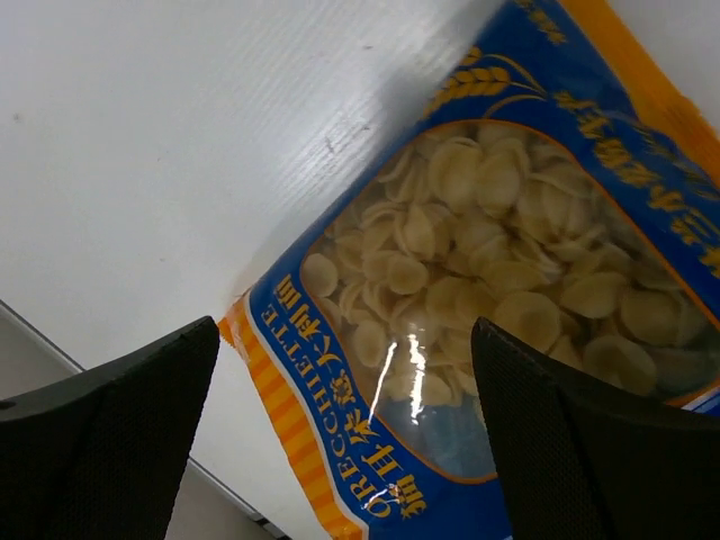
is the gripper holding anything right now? it doesn't look like it's holding anything, the fingers are open above the surface.
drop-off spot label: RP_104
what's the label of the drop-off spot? it's RP_104
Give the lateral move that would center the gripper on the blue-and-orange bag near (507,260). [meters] 0.058 m right
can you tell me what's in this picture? a blue and orange bag of orecchiette pasta lies on a white surface, with two dark gripper fingers in the foreground.
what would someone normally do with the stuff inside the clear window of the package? it's normally boiled and eaten as part of a meal.
